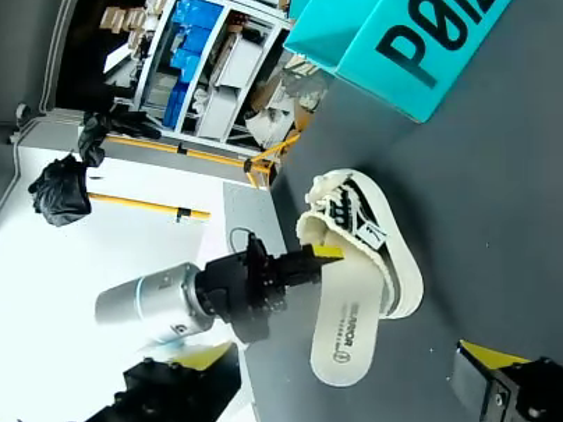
[INFO] the shoe at (367, 241) to pixel (208, 127) dist (meters): 2.39
[INFO] camera depth of the shoe at (367, 241) (meters): 0.33
[INFO] depth at pixel (208, 127) (meters): 2.46
[INFO] pixel (103, 245) ↔ pixel (151, 233) distance (meters): 0.39
[INFO] nearer item, pixel (121, 204) vs pixel (186, 322): pixel (186, 322)
[INFO] depth reading for pixel (406, 226) (meters): 0.36
